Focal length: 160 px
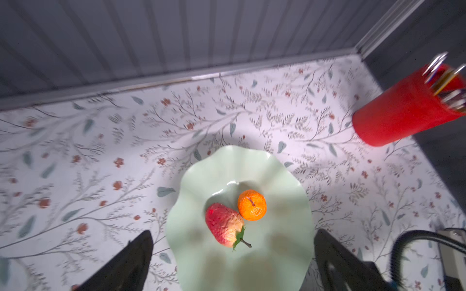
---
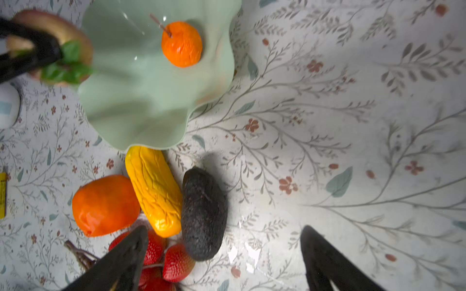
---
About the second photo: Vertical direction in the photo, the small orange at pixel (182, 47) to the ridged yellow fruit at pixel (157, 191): down.
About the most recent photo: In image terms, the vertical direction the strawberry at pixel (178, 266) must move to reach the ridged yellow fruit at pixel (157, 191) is up.
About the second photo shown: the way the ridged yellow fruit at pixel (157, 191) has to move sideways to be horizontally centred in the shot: right.
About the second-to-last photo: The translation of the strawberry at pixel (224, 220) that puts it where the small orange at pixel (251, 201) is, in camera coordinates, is 4.5 centimeters to the right, 2.2 centimeters up and 2.1 centimeters forward.
